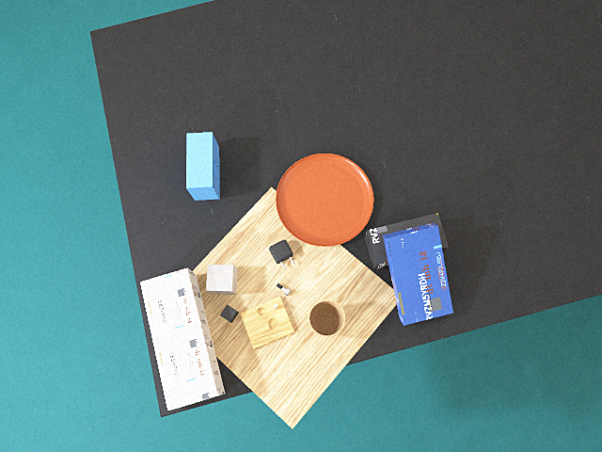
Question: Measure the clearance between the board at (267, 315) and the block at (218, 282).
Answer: 3.5 cm.

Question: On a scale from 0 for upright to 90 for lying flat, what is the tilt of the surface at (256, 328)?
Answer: 90 degrees.

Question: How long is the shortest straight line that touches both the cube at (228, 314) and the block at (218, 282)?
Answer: 2.1 cm.

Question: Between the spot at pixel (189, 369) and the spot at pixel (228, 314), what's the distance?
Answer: 12.0 cm.

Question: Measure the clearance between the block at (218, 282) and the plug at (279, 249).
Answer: 7.0 cm.

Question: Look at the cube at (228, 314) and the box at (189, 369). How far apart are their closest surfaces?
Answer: 2.8 cm.

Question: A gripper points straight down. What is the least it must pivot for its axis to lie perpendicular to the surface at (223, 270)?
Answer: 0 degrees.

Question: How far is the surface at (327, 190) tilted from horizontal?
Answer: 0 degrees.

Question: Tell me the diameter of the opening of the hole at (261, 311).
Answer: 1.5 cm.

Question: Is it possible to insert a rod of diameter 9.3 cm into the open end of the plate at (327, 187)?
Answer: Yes.

